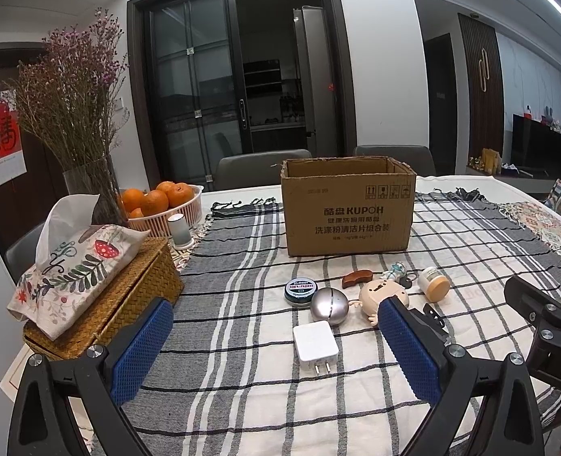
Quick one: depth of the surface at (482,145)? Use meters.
2.16 m
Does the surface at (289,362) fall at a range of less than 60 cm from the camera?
yes
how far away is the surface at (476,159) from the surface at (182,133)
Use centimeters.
302 cm
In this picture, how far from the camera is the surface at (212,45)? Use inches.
54 in
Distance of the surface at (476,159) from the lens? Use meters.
2.12 m
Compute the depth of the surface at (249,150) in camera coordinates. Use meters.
1.72 m
